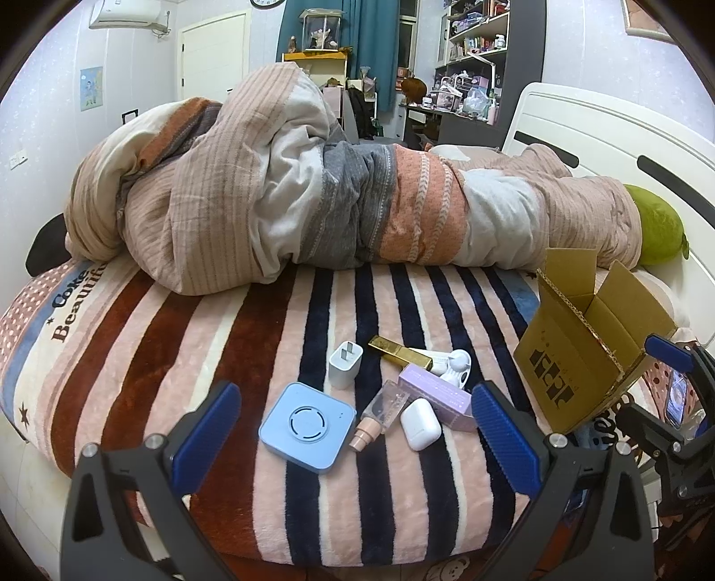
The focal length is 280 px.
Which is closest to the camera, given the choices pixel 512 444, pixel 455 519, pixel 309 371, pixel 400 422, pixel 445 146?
pixel 512 444

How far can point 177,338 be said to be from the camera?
0.338m

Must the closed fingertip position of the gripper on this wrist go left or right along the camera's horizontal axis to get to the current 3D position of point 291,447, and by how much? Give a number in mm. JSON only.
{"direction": "left", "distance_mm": 64}

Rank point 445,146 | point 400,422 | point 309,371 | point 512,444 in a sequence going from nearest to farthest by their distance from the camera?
point 512,444, point 400,422, point 309,371, point 445,146

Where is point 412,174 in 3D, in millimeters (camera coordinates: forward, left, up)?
(413, -91, 212)

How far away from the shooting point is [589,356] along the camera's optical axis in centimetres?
20.5

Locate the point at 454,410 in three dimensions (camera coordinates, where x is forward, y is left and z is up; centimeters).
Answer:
(26.4, -10.4, -11.6)

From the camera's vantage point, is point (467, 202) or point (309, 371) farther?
point (467, 202)

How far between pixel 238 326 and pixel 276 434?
186 millimetres

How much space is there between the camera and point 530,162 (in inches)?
23.27

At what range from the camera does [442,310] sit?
1.423 feet

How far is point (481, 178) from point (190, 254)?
1.616 ft

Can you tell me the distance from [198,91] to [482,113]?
2989mm

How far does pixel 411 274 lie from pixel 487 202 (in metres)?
0.195

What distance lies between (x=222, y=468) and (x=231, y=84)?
3.380 metres

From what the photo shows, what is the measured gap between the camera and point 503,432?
0.080 m

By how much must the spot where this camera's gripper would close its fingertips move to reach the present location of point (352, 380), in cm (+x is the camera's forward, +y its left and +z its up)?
(19.9, 0.6, -6.2)

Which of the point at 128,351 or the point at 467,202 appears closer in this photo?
the point at 128,351

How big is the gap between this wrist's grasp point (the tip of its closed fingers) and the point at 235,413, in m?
0.061

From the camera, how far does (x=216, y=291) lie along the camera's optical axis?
38.6cm

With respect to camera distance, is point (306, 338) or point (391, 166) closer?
point (306, 338)

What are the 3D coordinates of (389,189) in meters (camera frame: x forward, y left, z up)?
(0.419, -0.052, 0.183)

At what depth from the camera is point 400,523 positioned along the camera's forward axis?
0.202 metres

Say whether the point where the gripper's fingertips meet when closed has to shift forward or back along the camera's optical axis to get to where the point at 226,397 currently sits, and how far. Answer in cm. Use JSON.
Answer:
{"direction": "back", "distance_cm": 3.5}

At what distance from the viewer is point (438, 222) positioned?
0.427 metres

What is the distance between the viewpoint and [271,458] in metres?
0.242

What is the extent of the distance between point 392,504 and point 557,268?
35.0 cm
